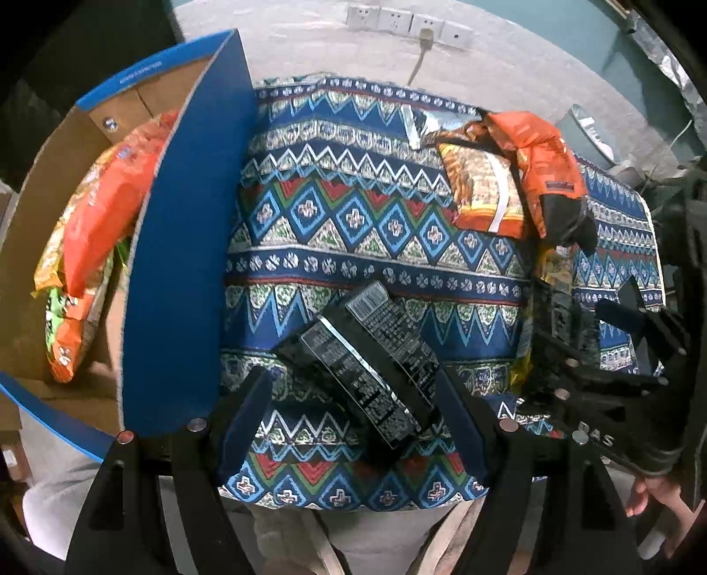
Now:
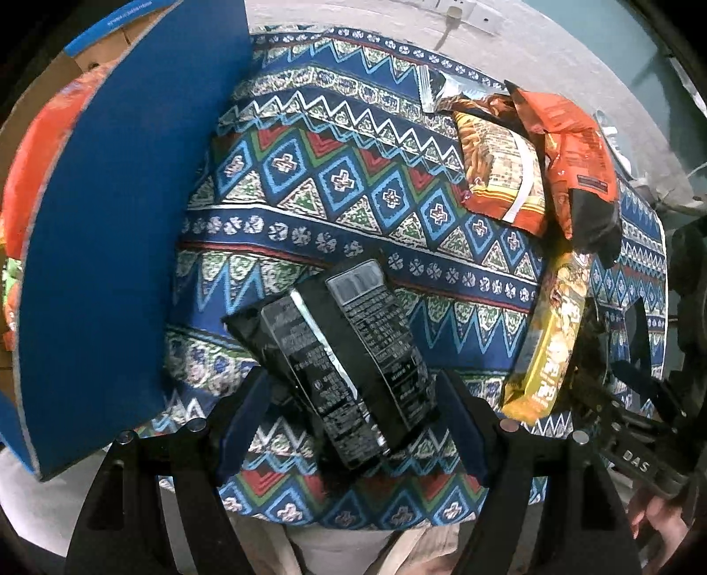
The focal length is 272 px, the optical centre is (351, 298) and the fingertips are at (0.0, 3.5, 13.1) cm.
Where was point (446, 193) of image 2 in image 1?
[438, 216]
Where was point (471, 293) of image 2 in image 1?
[469, 296]
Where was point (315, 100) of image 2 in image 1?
[322, 151]
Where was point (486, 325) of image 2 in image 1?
[486, 320]
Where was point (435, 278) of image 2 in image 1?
[438, 288]
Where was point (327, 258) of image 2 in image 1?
[351, 281]
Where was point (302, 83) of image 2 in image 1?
[309, 137]
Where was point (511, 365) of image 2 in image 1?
[513, 352]
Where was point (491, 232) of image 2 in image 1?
[480, 243]
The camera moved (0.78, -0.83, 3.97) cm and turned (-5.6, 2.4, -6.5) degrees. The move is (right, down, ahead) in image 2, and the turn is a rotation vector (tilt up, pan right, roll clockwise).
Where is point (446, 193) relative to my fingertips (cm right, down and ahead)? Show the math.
Same point in image 1: (438, 216)
Lens distortion: too large to triangulate
Depth ≈ 17.6 cm
Right of the camera ≈ 6.7 cm
Down from the camera ≈ -7.5 cm
From the fingertips = (right, down, depth) - fingertips = (6.7, -7.5, 17.6) - (0.0, 3.5, 13.1) = (6.7, -11.0, 4.5) cm
Between the fingers? no
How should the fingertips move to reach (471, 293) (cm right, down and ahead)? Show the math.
Same point in image 1: (469, 296)
Lens distortion: too large to triangulate
Depth ≈ 17.5 cm
Right of the camera ≈ 8.2 cm
Down from the camera ≈ -0.3 cm
From the fingertips = (right, down, depth) - fingertips = (8.2, -0.3, 17.5) - (0.0, 3.5, 13.1) = (8.2, -3.8, 4.4) cm
Between the fingers? no
